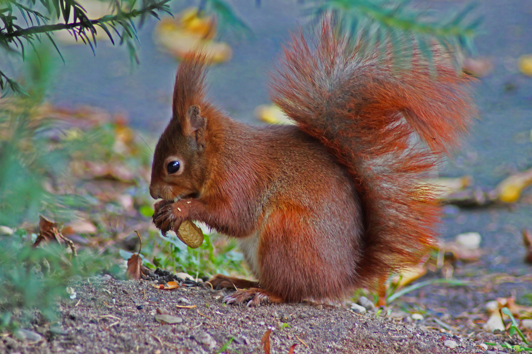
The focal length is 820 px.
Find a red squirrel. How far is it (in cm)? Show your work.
Location: (314, 166)
Edge pixels: (157, 227), (474, 110)
Apparent size = √((474 − 157)² + (227 − 110)²) = 338 px
Physical size ≈ 26.0 cm
Distance from the camera = focal length × physical size ÷ apparent size = 820 × 26.0 ÷ 338 = 63.1 cm
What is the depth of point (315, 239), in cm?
61.7
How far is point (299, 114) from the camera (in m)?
0.65
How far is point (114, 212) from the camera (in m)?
0.86
